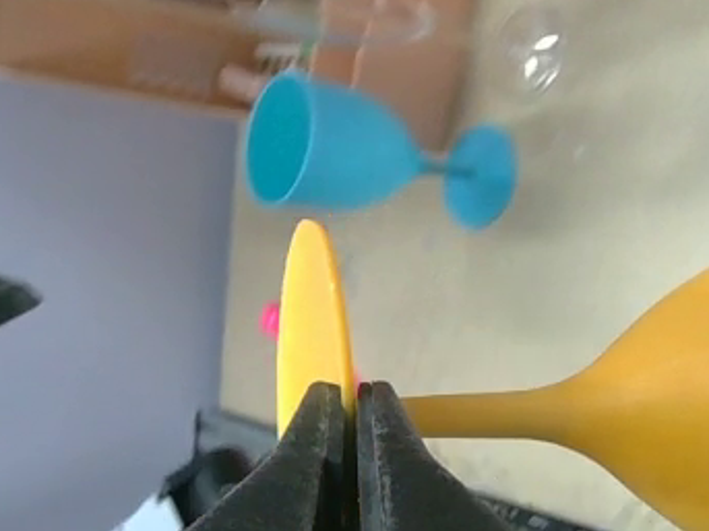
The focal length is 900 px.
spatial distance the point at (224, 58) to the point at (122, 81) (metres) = 0.108
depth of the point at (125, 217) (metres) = 0.929
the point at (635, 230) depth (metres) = 0.530
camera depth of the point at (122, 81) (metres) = 0.829
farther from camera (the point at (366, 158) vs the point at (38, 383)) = point at (38, 383)
